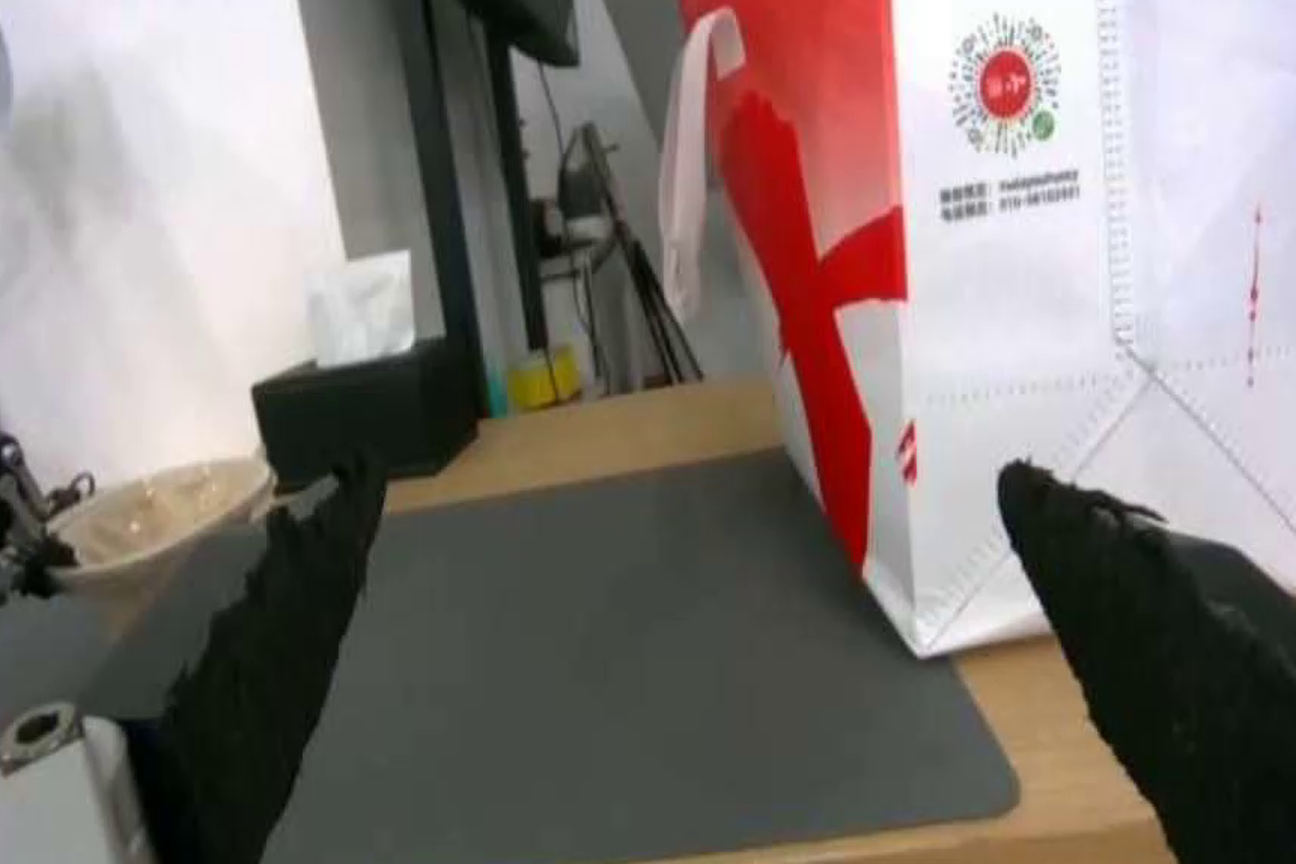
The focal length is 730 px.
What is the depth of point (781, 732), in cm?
34.5
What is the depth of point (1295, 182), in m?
0.31
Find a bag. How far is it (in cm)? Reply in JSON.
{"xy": [1036, 172], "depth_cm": 31.4}
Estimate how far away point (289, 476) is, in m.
0.80
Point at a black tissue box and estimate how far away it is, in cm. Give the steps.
Position in the image: (404, 408)
Edge pixels: (262, 439), (475, 397)
Size in pixels = sqrt((475 - 262)^2 + (439 - 397)^2) = 217 px
True size ≈ 23.0 cm
Depth = focal length * true size / size in pixels = 730 * 23.0 / 217 = 77.4 cm
